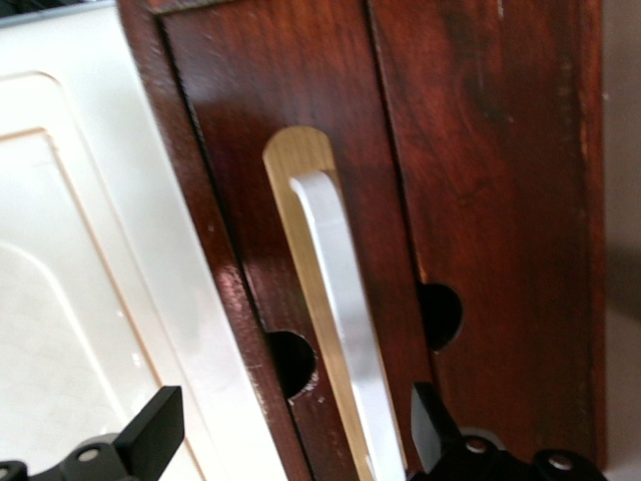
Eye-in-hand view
1. distance from camera to the white handle at pixel (335,312)? Report lengths in cm. Roughly is fine.
16cm
2. I need to know: is the surface at (532,231) nearer the camera than the surface at (68,306) is? (yes/no)
no
3. Is distance camera to the surface at (567,119) smaller than 13cm? (yes/no)
no
4. Does the surface at (153,60) lie farther from the camera than the surface at (406,169)? (yes/no)
no
5. How far into the scene is the surface at (91,452), counting from the camera? Report lengths in cm. Roughly is fine.
10cm
6. How far is the surface at (493,288) from where the picture was taken? Report lengths in cm. Roughly is fine.
21cm
